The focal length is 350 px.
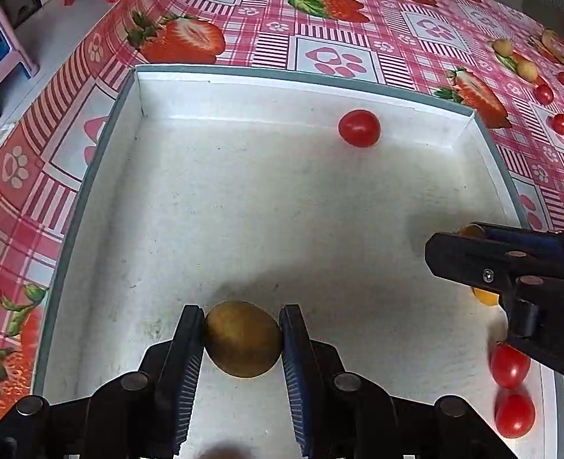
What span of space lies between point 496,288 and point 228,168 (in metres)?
0.135

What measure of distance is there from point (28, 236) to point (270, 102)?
0.144 meters

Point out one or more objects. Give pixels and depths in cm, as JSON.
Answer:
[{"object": "white rectangular tray floor", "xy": [266, 201], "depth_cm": 16.9}]

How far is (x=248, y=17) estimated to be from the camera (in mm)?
279

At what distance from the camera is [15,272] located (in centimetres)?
11.9

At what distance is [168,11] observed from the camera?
244 mm

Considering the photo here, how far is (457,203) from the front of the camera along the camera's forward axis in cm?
18.9

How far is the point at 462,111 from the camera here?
18.9 cm

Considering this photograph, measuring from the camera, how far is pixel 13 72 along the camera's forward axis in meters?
1.018

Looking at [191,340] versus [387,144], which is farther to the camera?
[387,144]

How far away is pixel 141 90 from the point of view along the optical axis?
17.1cm

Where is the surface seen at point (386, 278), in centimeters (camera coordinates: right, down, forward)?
(4.9, 2.3, 15.7)

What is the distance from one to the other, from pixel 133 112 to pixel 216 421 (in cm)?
15.6

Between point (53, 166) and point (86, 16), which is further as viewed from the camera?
point (86, 16)

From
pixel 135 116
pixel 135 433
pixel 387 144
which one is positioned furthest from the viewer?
pixel 387 144

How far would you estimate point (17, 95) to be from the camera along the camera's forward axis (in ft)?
3.145

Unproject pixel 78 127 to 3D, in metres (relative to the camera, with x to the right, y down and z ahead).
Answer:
(-0.109, -0.056, 0.161)

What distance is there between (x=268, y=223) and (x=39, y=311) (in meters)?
0.112
